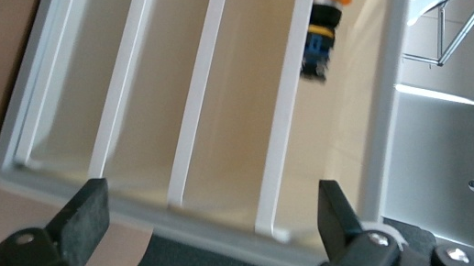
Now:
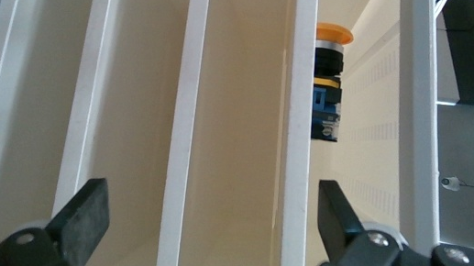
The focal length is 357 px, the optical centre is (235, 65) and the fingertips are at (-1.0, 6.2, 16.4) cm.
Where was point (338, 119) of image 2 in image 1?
[329, 62]
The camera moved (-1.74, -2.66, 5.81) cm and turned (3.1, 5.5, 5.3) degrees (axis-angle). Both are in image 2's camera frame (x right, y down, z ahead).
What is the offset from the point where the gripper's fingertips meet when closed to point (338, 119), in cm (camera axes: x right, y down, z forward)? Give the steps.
Match in image 1: (329, 62)
Lens distortion: small
With the camera's turn undone = (329, 62) rotated by (-3.1, -5.5, -5.3) degrees = (293, 74)
Disparity in x = 293 - 338 = -45 px
Pixels from centre = 293 - 235 = 58 px
Depth = (focal length × move right - pixels from centre × move ahead) / disparity = (357 × (-1.74) - 58 × 5.81) / (-45) = (-621.18 - 336.98) / (-45) = -958.16 / (-45) = 21.3 cm
Right of the camera = (x - centre x) × depth / focal length = (338 - 235) × 21.3 / 357 = 6.1 cm
Down from the camera = (y - centre y) × depth / focal length = (119 - 65) × 21.3 / 357 = 3.2 cm
From the fingertips = (right, down, depth) - fingertips = (6.1, 3.2, 21.3) - (-1.0, 6.2, 16.4) = (7.1, -3.0, 4.9) cm
Would closing now pinch that exact spot? no
